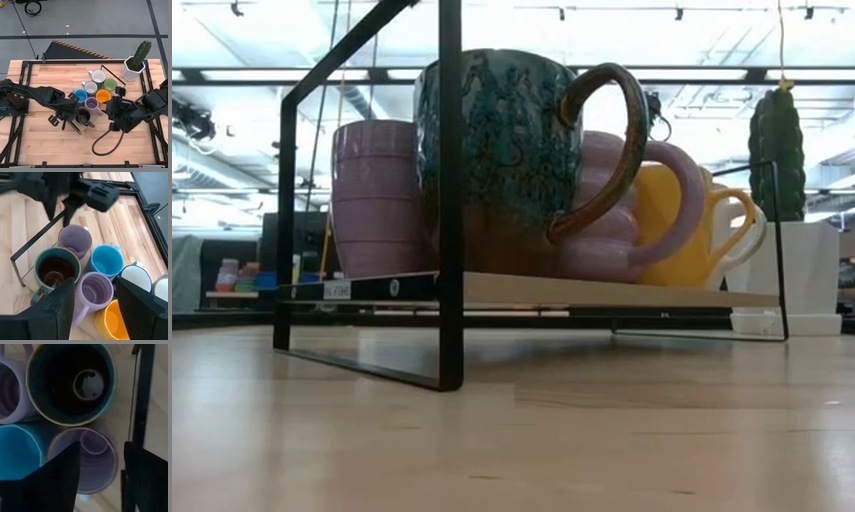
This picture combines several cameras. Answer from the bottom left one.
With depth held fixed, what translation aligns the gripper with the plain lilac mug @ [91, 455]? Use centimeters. Left: 0.8 centimeters, then down: 8.1 centimeters.
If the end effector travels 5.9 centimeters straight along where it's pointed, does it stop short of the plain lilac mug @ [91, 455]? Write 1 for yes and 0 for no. 1
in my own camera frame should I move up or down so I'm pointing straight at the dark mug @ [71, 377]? Up.
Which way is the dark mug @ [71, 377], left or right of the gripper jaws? Left.
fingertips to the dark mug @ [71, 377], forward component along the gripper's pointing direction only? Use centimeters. 18.3 centimeters.
